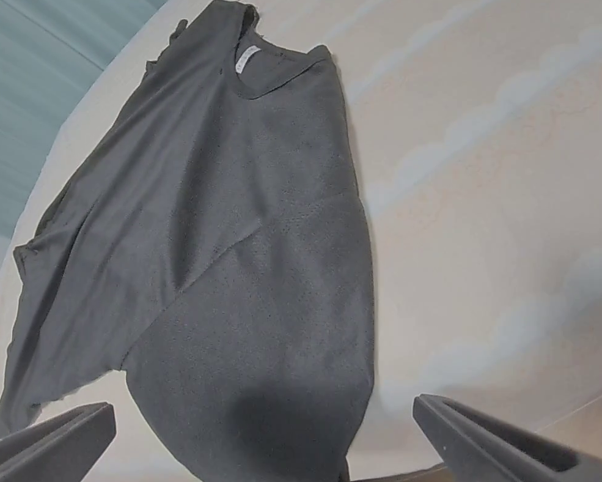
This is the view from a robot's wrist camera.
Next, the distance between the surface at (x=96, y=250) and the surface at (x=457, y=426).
32.7cm
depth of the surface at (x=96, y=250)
28.0cm
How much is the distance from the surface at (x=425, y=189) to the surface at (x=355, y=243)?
3.8cm
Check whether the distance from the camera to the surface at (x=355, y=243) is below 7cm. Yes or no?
no
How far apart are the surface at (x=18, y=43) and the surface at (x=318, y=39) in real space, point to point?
180.1cm
